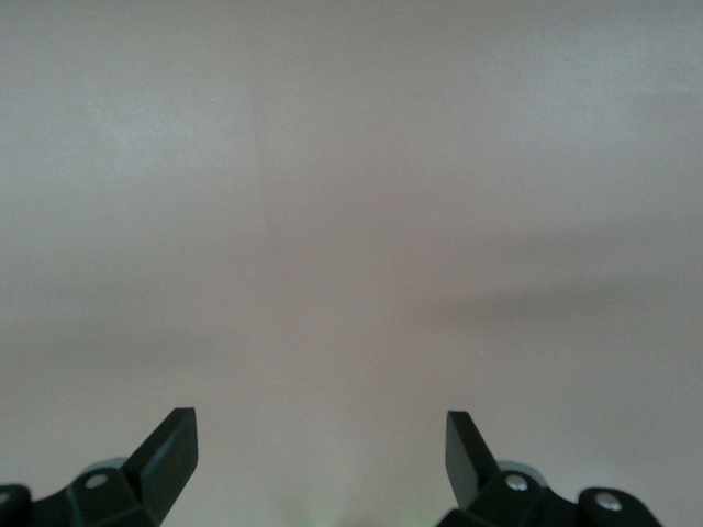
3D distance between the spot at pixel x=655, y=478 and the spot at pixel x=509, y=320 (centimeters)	35.0
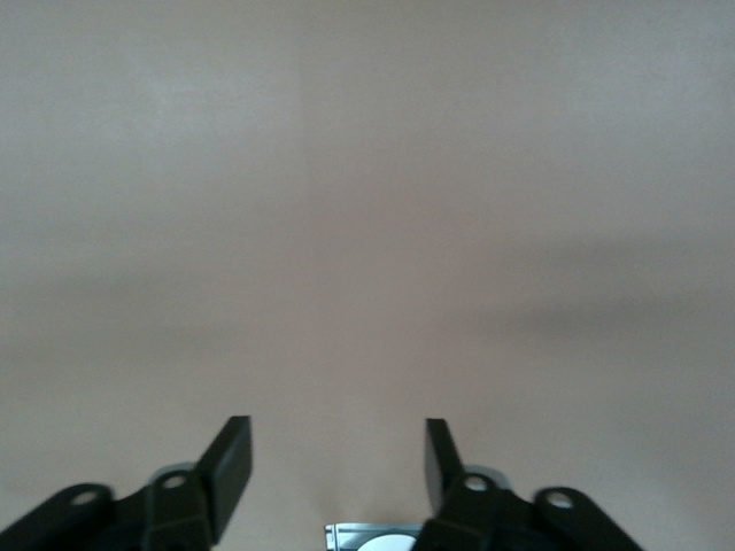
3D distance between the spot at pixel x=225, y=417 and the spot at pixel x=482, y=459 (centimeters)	37.6
